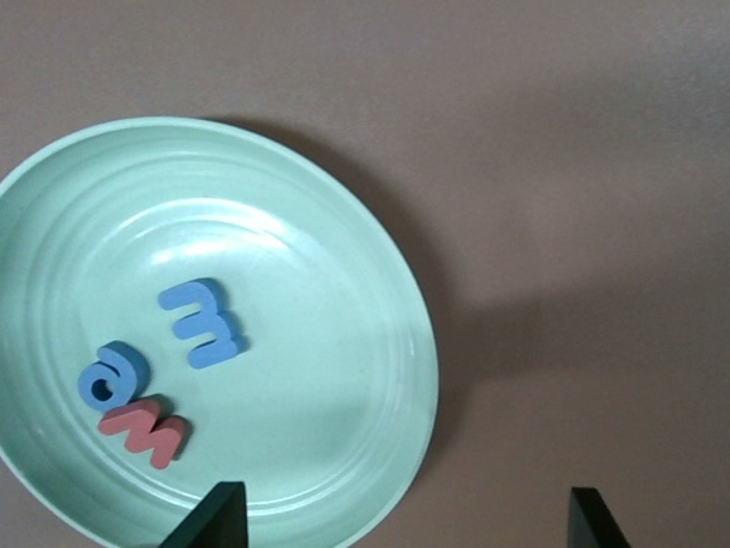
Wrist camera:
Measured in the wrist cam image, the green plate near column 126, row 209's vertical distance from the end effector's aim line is 97 millimetres up.
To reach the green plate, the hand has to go left.
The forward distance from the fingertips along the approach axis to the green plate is 69 millimetres.
